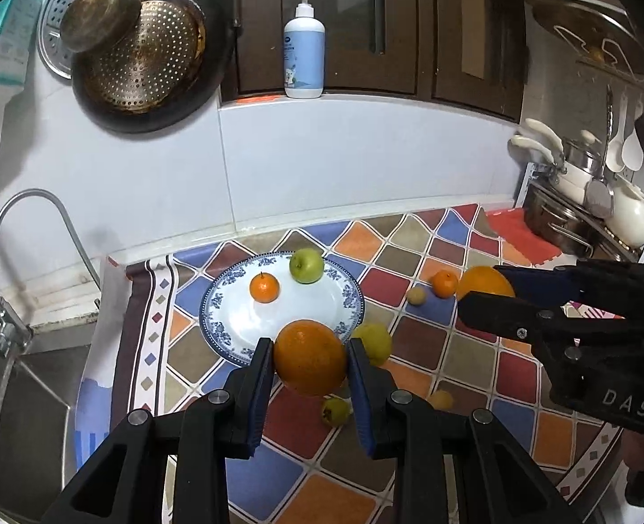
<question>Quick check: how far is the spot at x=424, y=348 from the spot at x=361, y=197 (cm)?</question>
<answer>28.5 centimetres</answer>
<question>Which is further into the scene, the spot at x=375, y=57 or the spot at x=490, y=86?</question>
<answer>the spot at x=490, y=86</answer>
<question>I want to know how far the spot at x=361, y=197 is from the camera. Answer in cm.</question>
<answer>48.3 centimetres</answer>
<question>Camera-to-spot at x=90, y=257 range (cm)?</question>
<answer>35.4 centimetres</answer>
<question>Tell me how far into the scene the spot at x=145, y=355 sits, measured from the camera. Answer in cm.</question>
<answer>28.8 centimetres</answer>
